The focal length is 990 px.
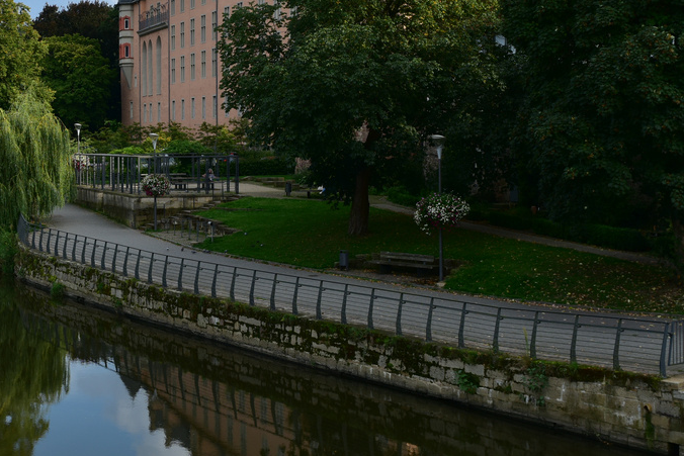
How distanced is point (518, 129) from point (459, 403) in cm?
637

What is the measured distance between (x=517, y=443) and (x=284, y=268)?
11698 mm

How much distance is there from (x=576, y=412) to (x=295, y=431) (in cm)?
476

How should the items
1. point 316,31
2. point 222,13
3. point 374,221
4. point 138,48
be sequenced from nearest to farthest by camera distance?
point 316,31 → point 374,221 → point 222,13 → point 138,48

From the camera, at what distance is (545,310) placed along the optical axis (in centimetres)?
2116

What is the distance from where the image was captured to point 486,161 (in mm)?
26894

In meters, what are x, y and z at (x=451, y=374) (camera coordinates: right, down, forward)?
(1.91, 2.63, 19.28)

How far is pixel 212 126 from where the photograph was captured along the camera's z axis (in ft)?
170

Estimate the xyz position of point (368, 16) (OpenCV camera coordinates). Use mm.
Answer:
(752, -5885, 27738)

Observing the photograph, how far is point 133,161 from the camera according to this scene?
1623 inches

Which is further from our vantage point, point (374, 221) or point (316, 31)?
point (374, 221)

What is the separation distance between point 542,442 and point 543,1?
875cm

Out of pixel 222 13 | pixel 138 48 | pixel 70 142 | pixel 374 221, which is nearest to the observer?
pixel 374 221

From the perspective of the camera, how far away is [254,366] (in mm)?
23028

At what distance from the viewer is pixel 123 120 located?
75.6 metres

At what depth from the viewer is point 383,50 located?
26821 millimetres

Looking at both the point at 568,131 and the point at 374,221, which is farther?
the point at 374,221

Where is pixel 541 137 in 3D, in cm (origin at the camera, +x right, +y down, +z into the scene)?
(372, -178, 1977)

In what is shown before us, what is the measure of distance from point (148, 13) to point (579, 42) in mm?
56790

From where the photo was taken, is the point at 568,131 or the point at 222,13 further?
the point at 222,13

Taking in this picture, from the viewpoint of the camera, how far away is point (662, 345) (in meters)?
17.0

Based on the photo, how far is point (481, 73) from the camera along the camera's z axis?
2621cm

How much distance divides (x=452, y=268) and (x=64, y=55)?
53690mm
